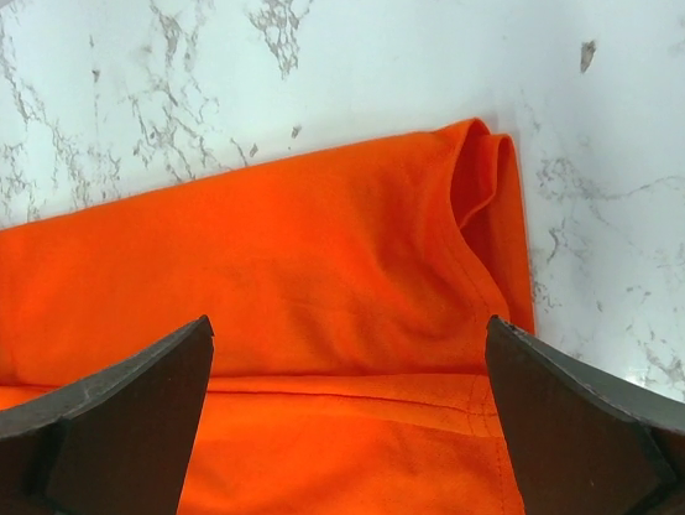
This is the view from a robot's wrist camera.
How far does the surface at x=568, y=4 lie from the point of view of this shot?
The camera depth at the surface at x=568, y=4 is 20.5 centimeters.
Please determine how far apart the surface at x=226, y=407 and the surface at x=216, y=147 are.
The surface at x=226, y=407 and the surface at x=216, y=147 are 14.7 centimeters apart.
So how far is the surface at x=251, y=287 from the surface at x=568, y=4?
In the real scene, the surface at x=251, y=287 and the surface at x=568, y=4 are separated by 19.9 centimeters, point to point.
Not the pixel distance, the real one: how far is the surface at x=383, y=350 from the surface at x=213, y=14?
The surface at x=213, y=14 lies at a distance from the surface at x=383, y=350 of about 22.3 centimeters.
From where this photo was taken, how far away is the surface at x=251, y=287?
The distance from the camera to the surface at x=251, y=287 is 26.0 centimeters.
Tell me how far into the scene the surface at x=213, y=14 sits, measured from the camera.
The surface at x=213, y=14 has a depth from the camera of 29.2 centimeters.
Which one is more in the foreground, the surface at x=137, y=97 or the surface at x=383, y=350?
Of the surface at x=137, y=97 and the surface at x=383, y=350, the shallower in depth is the surface at x=383, y=350.
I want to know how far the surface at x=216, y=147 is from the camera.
The surface at x=216, y=147 has a depth from the camera of 28.4 centimeters.
